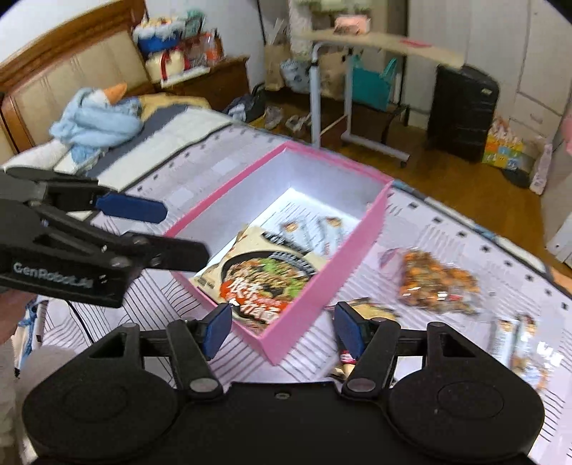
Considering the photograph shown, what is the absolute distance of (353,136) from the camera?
4.167 feet

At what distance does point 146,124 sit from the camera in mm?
827

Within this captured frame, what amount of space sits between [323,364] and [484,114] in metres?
1.426

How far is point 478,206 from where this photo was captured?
1003mm

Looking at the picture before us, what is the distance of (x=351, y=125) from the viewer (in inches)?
52.78

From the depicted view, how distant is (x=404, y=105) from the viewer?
50.11 inches

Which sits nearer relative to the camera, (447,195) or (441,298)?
(441,298)

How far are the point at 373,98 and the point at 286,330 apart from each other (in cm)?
139.0

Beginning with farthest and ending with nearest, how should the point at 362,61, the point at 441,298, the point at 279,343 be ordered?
the point at 362,61, the point at 441,298, the point at 279,343

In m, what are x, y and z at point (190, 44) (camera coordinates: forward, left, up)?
(1.018, 0.467, 1.058)

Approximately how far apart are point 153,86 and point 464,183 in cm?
161.1

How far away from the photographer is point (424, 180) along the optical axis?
112.7 cm

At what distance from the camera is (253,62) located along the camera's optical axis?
1506 mm

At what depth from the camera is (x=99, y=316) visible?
38.3cm

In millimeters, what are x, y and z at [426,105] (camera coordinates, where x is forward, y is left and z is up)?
(1266, -877, 870)

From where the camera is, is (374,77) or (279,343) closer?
(279,343)

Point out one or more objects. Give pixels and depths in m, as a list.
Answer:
- beige noodle packet [261, 283]: 0.341 m
- pink-rimmed cardboard box [322, 283]: 0.291 m

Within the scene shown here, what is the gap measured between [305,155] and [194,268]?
334 mm
